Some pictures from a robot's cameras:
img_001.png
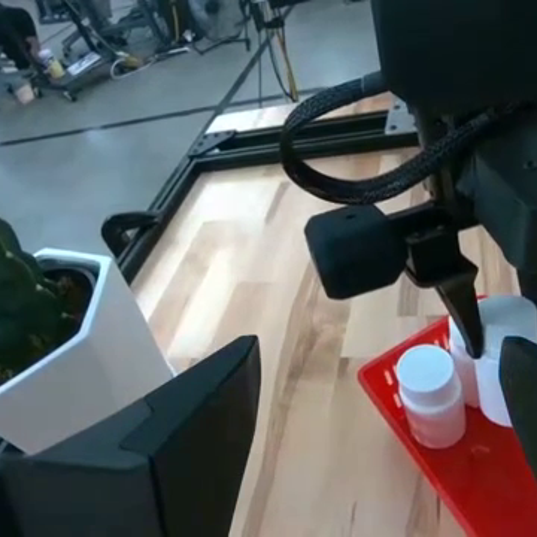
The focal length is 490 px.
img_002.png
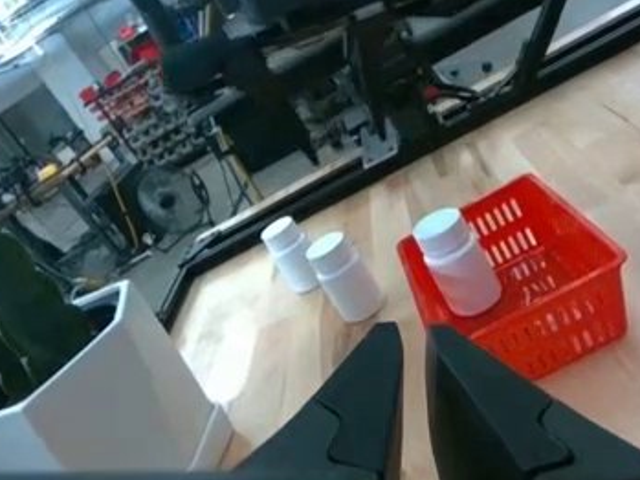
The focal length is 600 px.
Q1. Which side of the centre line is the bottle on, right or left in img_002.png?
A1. Right.

